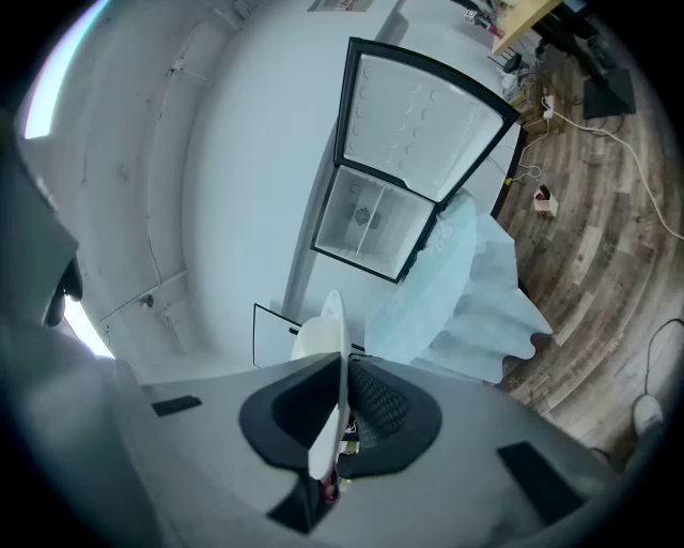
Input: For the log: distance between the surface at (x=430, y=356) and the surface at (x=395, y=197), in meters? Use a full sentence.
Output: distance from the surface at (x=430, y=356) to the surface at (x=395, y=197) is roughly 0.711 meters
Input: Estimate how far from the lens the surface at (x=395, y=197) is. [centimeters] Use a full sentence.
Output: From the lens, the surface at (x=395, y=197) is about 74.7 centimeters away.
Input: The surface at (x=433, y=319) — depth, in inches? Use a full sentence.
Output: The estimated depth of the surface at (x=433, y=319) from the camera is 15.8 inches.
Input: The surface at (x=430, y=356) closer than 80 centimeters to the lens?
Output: Yes.
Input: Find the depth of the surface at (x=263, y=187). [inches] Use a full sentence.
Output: The depth of the surface at (x=263, y=187) is 43.4 inches.
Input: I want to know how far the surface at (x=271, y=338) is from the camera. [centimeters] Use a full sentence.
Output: The estimated depth of the surface at (x=271, y=338) from the camera is 154.8 centimeters.
